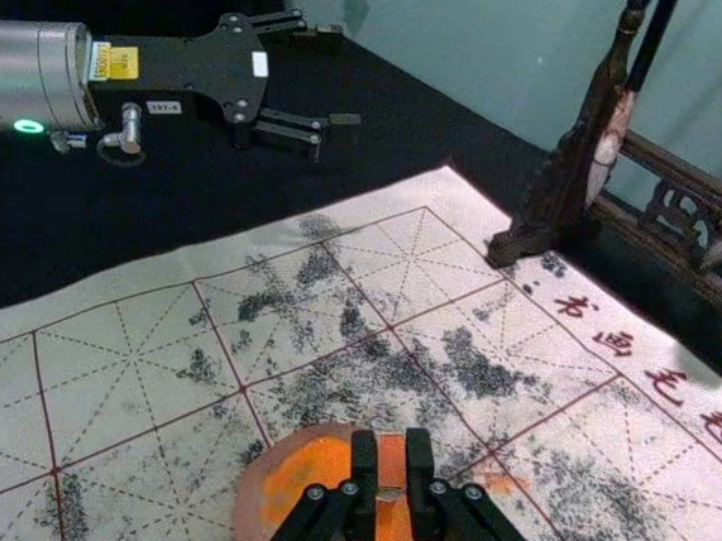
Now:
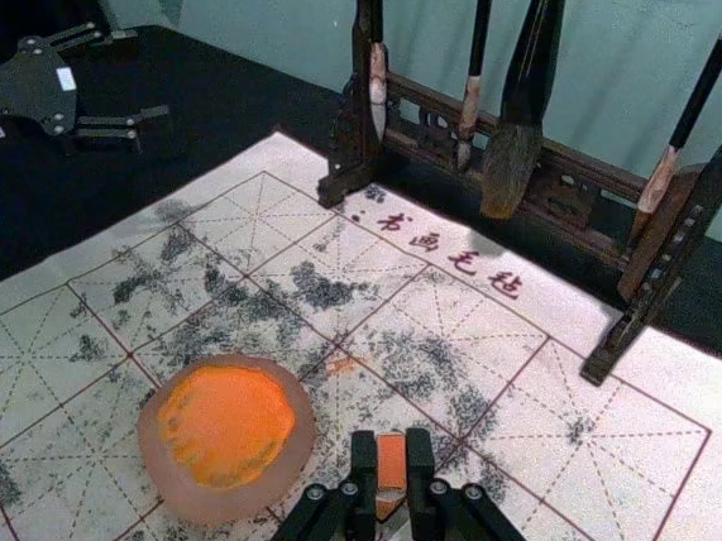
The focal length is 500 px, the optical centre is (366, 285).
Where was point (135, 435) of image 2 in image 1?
[229, 497]
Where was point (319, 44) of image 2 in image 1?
[512, 81]
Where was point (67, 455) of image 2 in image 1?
[148, 497]
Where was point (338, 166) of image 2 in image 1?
[522, 223]
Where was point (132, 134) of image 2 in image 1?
[314, 139]
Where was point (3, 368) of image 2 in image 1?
[106, 363]
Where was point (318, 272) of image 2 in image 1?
[475, 346]
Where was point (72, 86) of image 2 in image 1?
[264, 73]
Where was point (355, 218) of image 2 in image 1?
[527, 288]
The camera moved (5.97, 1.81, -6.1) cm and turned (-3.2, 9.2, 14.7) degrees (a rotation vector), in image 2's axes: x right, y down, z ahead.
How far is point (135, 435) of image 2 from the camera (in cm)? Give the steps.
In image 1: (229, 497)
Lens distortion: small
Without the rotation = (229, 497) rotated by (3.2, -9.2, -14.7) degrees = (201, 513)
Disparity in y = 513 − 435 = 78 px
Pixels from centre = 513 − 285 = 228 px
Depth = (focal length × move down − pixels from centre × move ahead) / disparity = (500 × 1.81 − 228 × (-6.1)) / 78 = (905 − (-1390.8)) / 78 = 2295.8 / 78 = 29.4 cm
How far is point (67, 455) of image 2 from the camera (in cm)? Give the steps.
In image 1: (148, 497)
Lens distortion: small
Without the rotation = (148, 497) rotated by (3.2, -9.2, -14.7) degrees = (116, 541)
Disparity in y = 541 − 455 = 86 px
Pixels from centre = 541 − 285 = 256 px
Depth = (focal length × move down − pixels from centre × move ahead) / disparity = (500 × 1.81 − 256 × (-6.1)) / 86 = (905 − (-1561.6)) / 86 = 2466.6 / 86 = 28.7 cm
